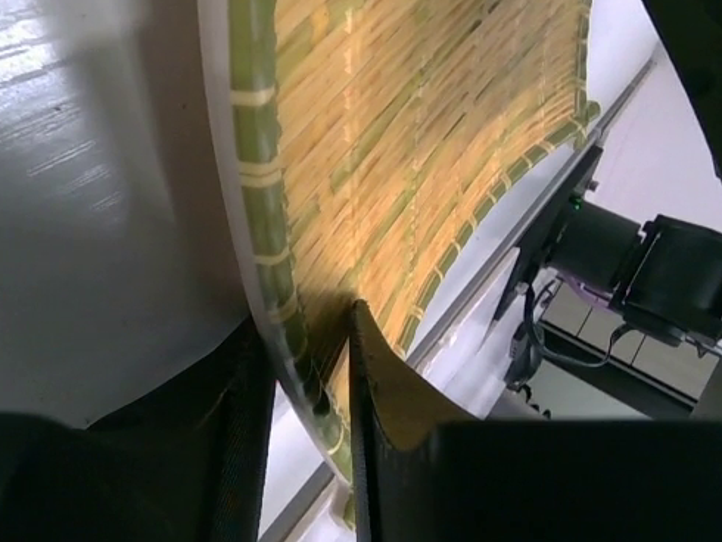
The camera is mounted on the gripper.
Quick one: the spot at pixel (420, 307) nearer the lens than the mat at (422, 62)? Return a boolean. false
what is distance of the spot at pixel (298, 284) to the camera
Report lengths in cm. Somewhere near 13.2 centimeters.
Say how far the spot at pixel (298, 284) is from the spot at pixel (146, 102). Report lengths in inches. 2.4 inches or so.
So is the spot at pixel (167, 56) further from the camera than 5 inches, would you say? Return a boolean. false
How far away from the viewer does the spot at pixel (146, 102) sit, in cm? Around 8.1 centimeters.
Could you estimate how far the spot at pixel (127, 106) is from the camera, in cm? Its depth is about 7.8 centimeters.
